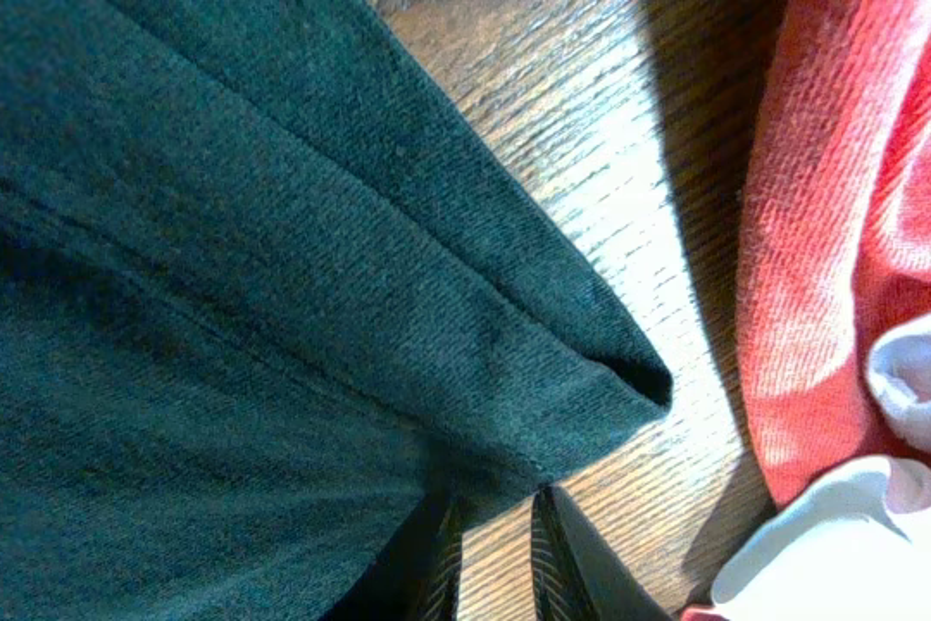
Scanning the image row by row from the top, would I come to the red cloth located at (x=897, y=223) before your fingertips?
yes
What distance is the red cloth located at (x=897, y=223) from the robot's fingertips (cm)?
7.4
